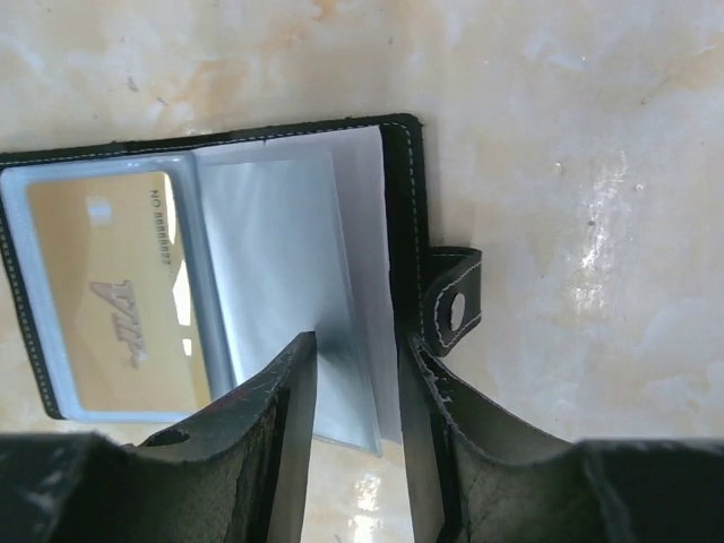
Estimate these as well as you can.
Prompt: For this image, determine the depth of the open black stitched card holder at (406,215).
Response: It's 0.147 metres away.

Prompt: Tell me the distance from the viewpoint to point (683,382).
Response: Approximately 0.154 metres.

Prompt: Which of point (429,76) and the credit card at (110,300) is at the front, depth-wise?
Response: Point (429,76) is nearer.

Prompt: How far away from the viewer does point (717,459) sit?
Response: Point (717,459) sits about 0.032 metres away.

Prompt: Estimate the camera's range to point (351,345).
Response: Somewhere near 0.147 metres.

Prompt: Checking: how far is the credit card at (110,300) from the open black stitched card holder at (406,215)?
Response: Roughly 0.108 metres.

